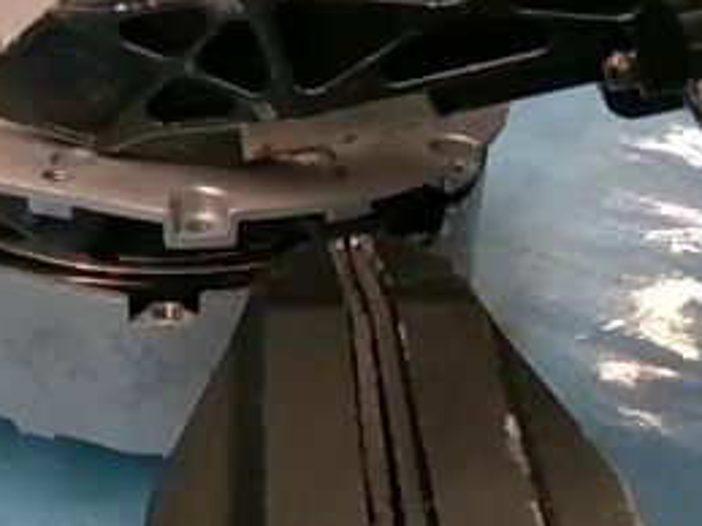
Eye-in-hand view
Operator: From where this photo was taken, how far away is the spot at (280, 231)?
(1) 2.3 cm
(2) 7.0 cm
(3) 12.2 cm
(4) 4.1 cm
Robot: (3) 12.2 cm
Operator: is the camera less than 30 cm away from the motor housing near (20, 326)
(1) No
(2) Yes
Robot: (2) Yes
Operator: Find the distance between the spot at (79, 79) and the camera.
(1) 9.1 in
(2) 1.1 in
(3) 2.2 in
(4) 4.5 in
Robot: (4) 4.5 in
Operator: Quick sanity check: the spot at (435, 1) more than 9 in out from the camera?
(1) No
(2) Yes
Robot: (1) No
